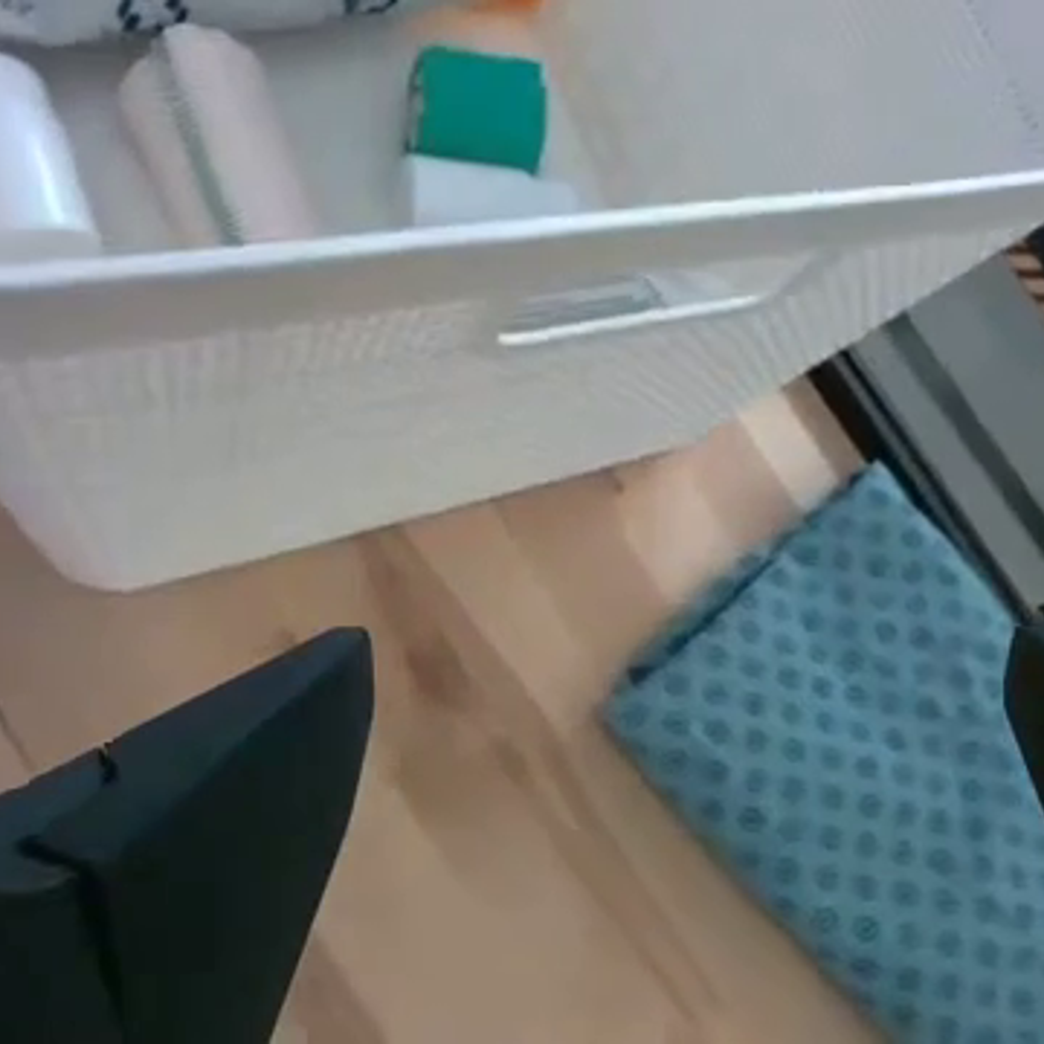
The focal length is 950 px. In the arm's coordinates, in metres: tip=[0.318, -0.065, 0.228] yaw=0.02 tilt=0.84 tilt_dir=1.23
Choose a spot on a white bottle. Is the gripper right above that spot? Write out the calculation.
White bottle: at (24, 218)
Going straight down, the gripper lands at: (395, 839)
Error right in the image ≈ -0.139 m
Error up in the image ≈ 0.170 m
Image right, in the arm's axes = (cos(yaw), sin(yaw)) = (cos(0.02), sin(0.02)) = (1.000, 0.020)
Image up, in the arm's axes = (-sin(yaw), cos(yaw)) = (-0.020, 1.000)
Move = error right × image right + error up × image up = -0.139 × (1.000, 0.020) + 0.170 × (-0.020, 1.000) = (-0.142, 0.167) m
Goal = tip + move = (0.318, -0.065) + (-0.142, 0.167) = (0.176, 0.102) m
Length of the move = √((-0.142)² + 0.167²) = 0.219 m
Lined up (within 0.02 m)? 0.219 ≥ 0.02, so no
